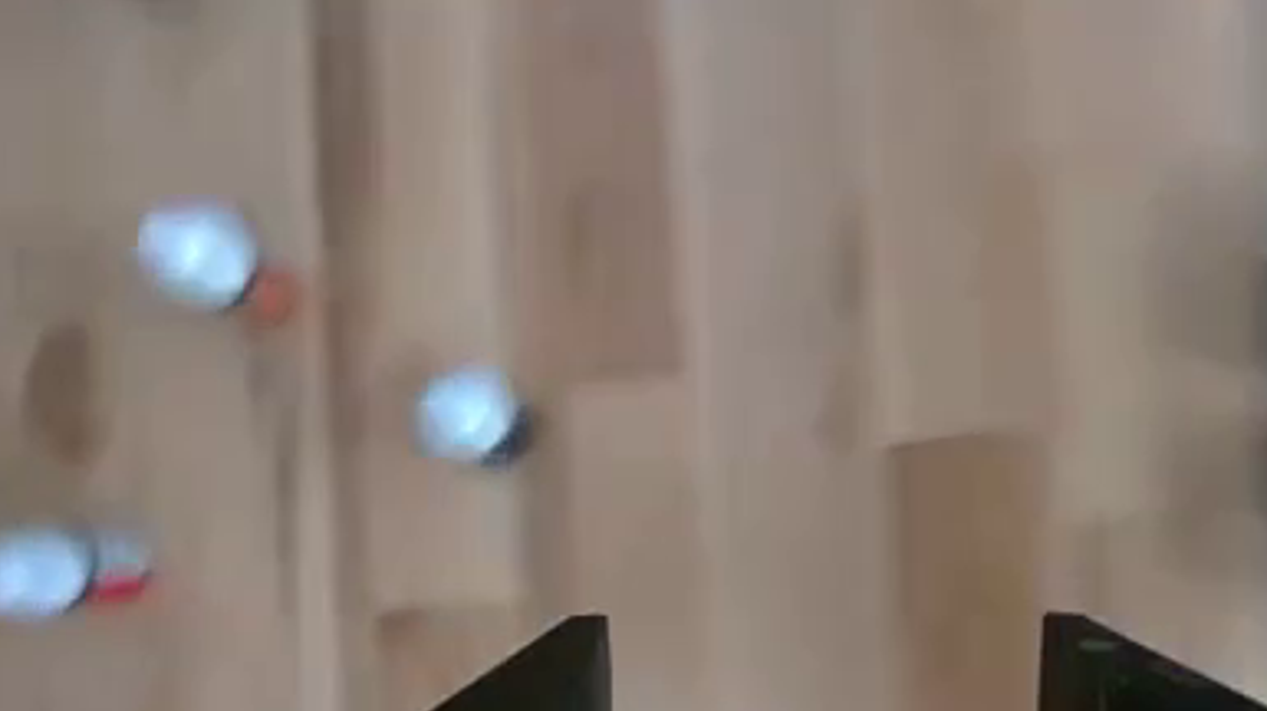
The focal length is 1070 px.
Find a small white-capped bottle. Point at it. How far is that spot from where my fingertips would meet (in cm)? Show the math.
Where the fingertips would meet: pixel (836, 655), depth ~ 10.9 cm
Small white-capped bottle: pixel (41, 571), depth ~ 21.8 cm
Forward = object depth - fingertip depth = 21.8 - 10.9 = 10.9 cm
Right of the fingertips ~ -15.3 cm
Down from the fingertips ~ 0.2 cm
Total distance = sqrt(forward**2 + right**2 + down**2) = sqrt(10.9**2 + (-15.3)**2 + 0.2**2) = 18.8 cm
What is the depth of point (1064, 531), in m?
0.25
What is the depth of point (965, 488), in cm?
24.9
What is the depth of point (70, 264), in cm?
25.8
